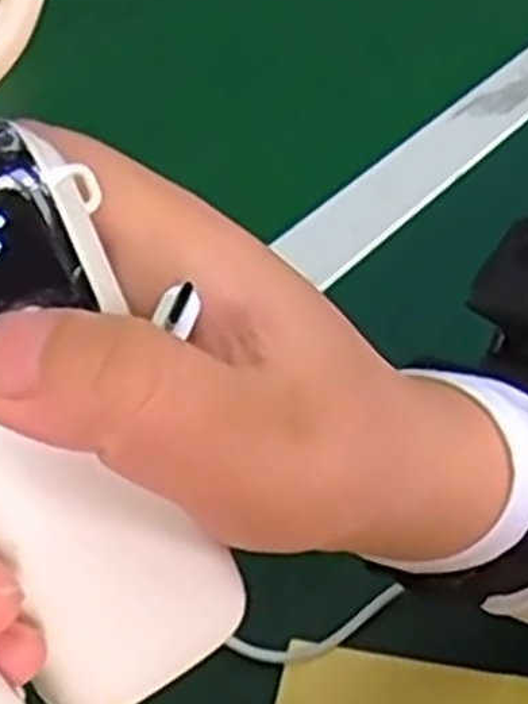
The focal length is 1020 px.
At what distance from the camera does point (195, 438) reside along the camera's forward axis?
162 millimetres

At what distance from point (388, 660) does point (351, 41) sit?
2.543 ft

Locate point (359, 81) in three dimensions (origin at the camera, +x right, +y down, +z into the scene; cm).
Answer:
(9.9, -27.7, 103.6)

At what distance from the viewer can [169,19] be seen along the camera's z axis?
1128mm

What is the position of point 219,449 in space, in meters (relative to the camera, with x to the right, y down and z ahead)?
(-0.007, 0.015, 0.166)

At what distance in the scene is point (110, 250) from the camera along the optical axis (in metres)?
0.185

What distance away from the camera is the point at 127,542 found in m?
0.188

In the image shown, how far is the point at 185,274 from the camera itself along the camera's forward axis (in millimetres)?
183

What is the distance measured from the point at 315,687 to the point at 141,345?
0.238m

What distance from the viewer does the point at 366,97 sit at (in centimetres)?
104.2

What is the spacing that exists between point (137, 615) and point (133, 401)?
5.6 cm

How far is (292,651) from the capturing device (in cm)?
37.2

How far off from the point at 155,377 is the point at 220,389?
1.3 cm

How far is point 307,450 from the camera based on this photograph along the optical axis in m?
0.178

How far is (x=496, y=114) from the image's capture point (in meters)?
0.588

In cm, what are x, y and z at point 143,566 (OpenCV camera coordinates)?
(-2.1, 3.9, 19.1)
